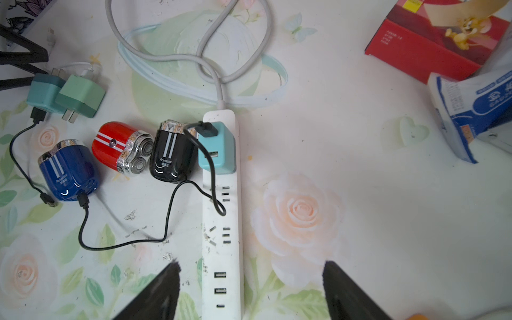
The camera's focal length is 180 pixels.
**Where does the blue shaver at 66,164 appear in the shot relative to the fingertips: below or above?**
above

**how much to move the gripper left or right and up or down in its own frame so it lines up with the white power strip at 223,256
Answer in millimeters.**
left by 31 / down by 75

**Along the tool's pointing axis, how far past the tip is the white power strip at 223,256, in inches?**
2.7

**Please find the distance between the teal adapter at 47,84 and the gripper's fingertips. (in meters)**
0.369

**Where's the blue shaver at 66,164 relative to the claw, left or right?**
left

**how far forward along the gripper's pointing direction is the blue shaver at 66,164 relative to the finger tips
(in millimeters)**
136

